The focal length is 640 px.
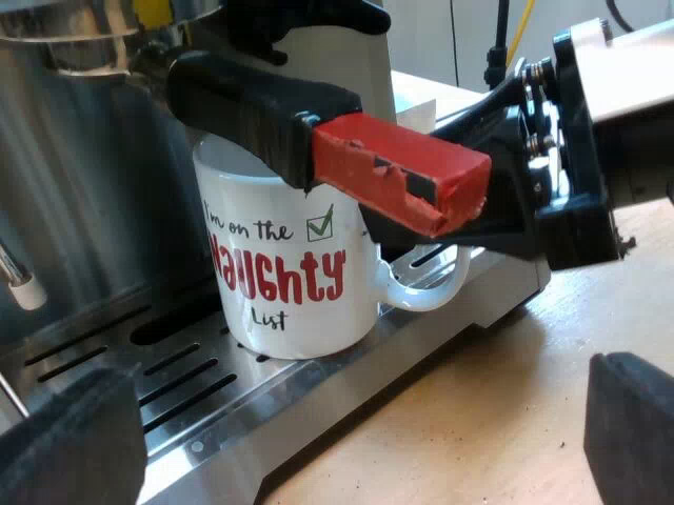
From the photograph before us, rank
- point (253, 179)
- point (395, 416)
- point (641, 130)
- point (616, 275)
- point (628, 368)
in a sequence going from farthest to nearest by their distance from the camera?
point (616, 275) → point (395, 416) → point (253, 179) → point (641, 130) → point (628, 368)

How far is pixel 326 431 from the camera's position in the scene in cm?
32.8

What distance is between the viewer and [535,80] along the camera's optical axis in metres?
0.250

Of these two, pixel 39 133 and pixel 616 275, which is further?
pixel 616 275

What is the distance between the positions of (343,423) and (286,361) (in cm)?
6.0

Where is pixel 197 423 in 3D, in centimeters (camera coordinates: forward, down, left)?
(27.4, 6.6, 6.3)

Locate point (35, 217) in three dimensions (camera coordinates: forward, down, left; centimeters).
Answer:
(30.1, -2.4, 14.5)

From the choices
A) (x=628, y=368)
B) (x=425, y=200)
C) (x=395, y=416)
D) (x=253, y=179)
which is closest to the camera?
(x=628, y=368)

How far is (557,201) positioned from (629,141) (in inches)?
1.70

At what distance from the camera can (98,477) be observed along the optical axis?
10.3 centimetres

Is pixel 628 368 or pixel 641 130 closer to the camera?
pixel 628 368

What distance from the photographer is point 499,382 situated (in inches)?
14.27

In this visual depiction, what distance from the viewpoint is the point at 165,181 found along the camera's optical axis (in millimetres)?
342

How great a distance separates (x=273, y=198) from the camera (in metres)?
0.252

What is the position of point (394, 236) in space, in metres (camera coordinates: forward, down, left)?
(0.261, -0.013, -0.020)

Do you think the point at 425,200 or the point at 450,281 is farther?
the point at 450,281

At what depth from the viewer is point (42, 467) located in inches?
3.46

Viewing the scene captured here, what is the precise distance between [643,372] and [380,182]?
0.078 metres

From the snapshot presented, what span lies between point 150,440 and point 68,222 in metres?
0.118

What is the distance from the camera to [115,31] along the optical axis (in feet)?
0.680

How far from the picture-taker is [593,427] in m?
0.116

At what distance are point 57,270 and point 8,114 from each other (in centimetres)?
8.0

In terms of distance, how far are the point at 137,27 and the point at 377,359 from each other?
0.187m
